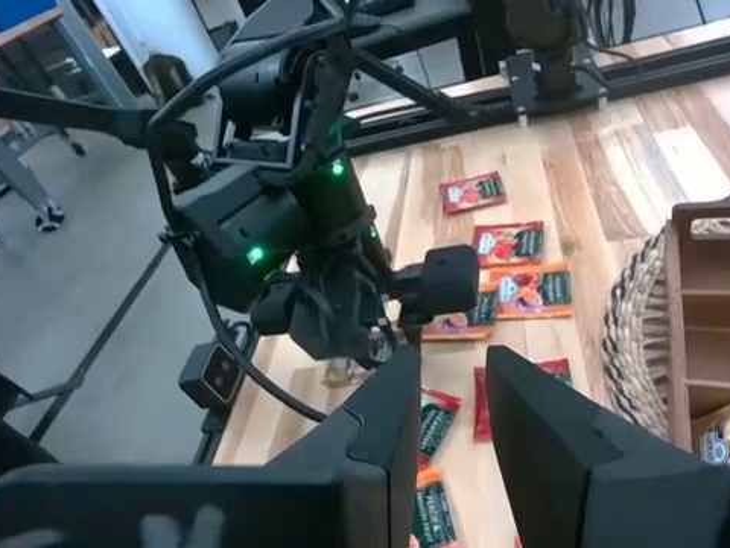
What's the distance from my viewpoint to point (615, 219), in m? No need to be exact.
0.48
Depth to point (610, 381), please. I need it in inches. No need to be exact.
14
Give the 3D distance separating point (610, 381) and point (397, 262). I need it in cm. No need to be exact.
26
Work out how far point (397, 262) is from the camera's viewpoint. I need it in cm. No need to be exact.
55
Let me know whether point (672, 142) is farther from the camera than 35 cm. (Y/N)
Y.
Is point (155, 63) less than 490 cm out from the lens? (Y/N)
Y.
